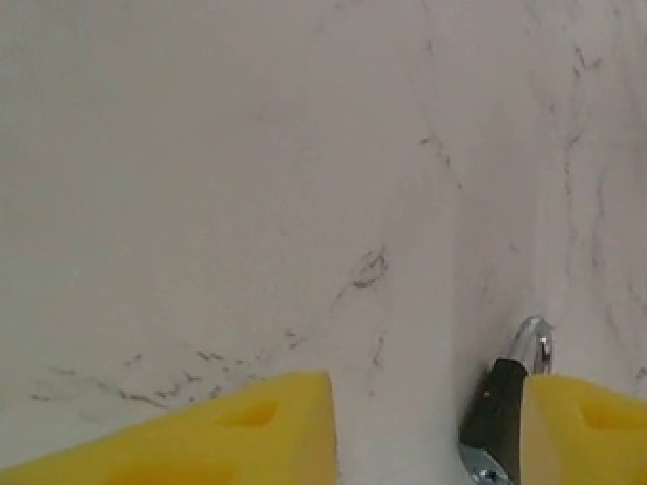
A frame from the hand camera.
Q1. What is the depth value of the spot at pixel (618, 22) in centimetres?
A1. 30.5cm

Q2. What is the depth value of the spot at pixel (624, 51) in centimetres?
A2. 31.4cm

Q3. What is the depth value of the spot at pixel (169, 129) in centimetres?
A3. 13.5cm

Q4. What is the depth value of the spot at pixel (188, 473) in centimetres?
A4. 7.6cm

